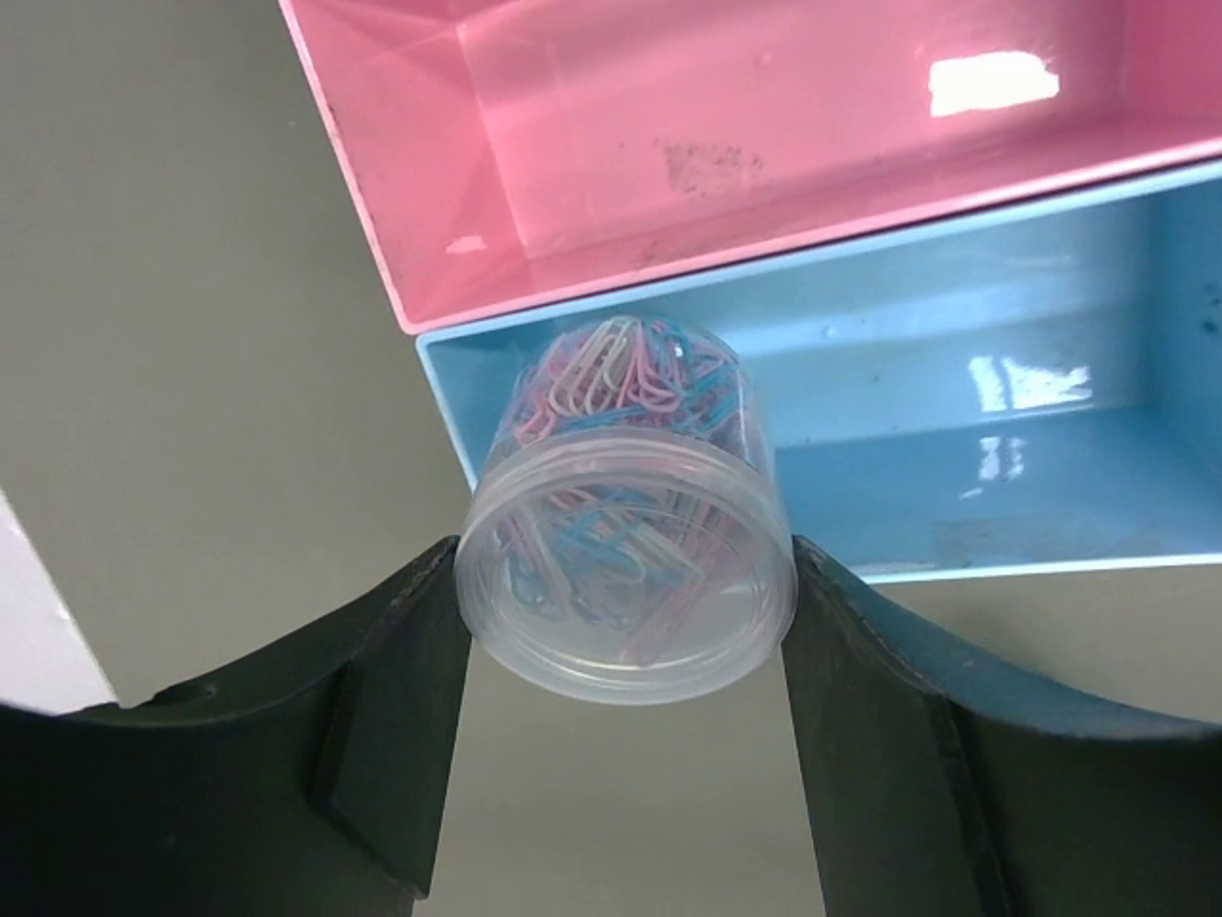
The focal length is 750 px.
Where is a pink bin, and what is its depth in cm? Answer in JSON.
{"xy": [541, 151], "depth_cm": 21.2}
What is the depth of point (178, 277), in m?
0.274
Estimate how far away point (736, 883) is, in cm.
31.9
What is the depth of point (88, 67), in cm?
24.8
